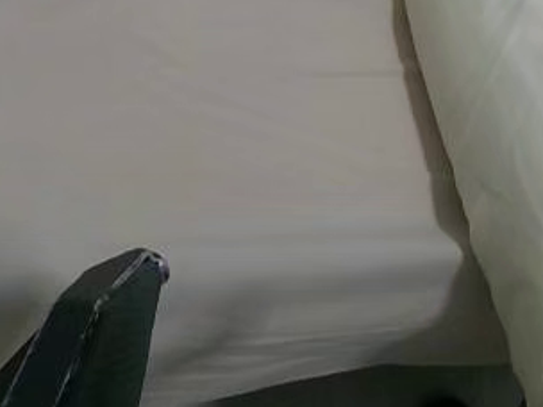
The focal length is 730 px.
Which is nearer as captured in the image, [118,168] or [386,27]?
[118,168]

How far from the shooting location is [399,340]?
29.8 cm

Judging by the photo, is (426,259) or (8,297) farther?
(426,259)

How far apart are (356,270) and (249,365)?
66 millimetres

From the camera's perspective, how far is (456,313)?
285 mm

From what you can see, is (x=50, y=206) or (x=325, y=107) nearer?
(x=50, y=206)

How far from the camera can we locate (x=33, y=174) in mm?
224

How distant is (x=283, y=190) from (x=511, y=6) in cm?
10.5

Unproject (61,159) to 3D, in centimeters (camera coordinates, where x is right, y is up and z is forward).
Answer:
(-6.5, 1.4, 22.8)

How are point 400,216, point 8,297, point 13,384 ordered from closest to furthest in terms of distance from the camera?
point 13,384
point 8,297
point 400,216

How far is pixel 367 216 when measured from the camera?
0.843ft

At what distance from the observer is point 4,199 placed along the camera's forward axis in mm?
220

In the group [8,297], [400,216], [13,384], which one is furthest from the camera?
[400,216]

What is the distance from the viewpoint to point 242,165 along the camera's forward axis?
0.25 metres

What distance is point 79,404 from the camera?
0.08 metres

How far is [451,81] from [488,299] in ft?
0.28

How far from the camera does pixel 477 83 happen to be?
250mm

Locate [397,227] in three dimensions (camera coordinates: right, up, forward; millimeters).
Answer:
(45, -9, 259)

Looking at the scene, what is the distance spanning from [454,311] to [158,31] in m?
0.15

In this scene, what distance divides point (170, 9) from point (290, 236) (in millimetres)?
90

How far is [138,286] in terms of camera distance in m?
0.10

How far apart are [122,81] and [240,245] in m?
0.07

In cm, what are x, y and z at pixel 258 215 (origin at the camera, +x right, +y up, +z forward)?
(-0.4, -0.4, 24.5)
